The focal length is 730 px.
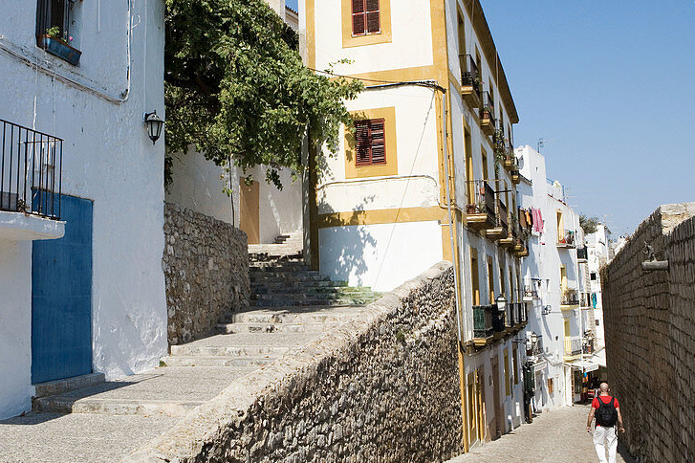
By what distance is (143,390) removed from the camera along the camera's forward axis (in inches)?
325

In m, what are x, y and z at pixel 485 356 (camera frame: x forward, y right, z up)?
(17.60, 3.27, -2.97)

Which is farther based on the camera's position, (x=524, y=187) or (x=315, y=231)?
(x=524, y=187)

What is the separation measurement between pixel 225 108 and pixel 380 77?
4782 mm

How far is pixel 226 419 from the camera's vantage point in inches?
224

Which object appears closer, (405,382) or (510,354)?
(405,382)

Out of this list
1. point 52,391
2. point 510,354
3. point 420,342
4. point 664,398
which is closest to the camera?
point 52,391

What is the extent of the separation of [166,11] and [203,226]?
362cm

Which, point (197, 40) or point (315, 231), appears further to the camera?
point (315, 231)

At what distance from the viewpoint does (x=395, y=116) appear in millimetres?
15275

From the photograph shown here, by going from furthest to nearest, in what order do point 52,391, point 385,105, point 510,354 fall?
1. point 510,354
2. point 385,105
3. point 52,391

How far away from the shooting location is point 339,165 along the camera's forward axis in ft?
51.1

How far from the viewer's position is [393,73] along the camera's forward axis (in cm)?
1543

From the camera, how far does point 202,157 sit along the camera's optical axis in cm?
1552

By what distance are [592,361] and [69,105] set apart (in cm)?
3874

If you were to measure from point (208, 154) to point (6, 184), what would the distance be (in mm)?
5750

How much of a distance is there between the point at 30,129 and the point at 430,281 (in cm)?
721

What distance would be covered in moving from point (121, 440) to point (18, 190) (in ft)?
9.12

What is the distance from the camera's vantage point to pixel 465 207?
54.0 ft

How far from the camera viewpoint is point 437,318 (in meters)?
12.9

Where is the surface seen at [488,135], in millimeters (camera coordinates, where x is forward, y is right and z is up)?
(21547, 4139, 2848)

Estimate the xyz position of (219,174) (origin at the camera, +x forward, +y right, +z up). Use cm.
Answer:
(1639, -293, 130)

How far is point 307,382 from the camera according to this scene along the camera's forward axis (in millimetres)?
7108
